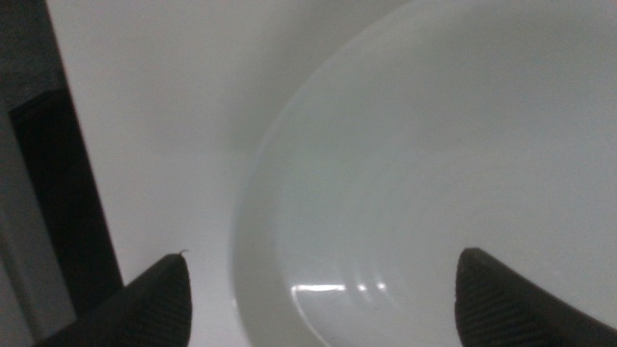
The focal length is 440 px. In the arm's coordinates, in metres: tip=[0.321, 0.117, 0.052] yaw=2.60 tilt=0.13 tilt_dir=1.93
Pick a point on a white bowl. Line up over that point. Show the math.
White bowl: at (438, 152)
Where the gripper would land: (308, 216)
Offset right in the picture ≈ 0.044 m
Offset up in the picture ≈ 0.022 m
Picture right, in the arm's axes = (cos(yaw), sin(yaw)) = (cos(2.60), sin(2.60)) = (-0.857, 0.516)
Picture up, in the arm's axes = (-sin(yaw), cos(yaw)) = (-0.516, -0.857)
Move = offset right × picture right + offset up × picture up = 0.044 × (-0.857, 0.516) + 0.022 × (-0.516, -0.857) = (-0.049, 0.004) m
Target = tip + move = (0.321, 0.117) + (-0.049, 0.004) = (0.272, 0.121) m
Distance to move = √((-0.049)² + 0.004²) = 0.049 m
Lined up before the move (within 0.02 m)? 0.049 ≥ 0.02, so no
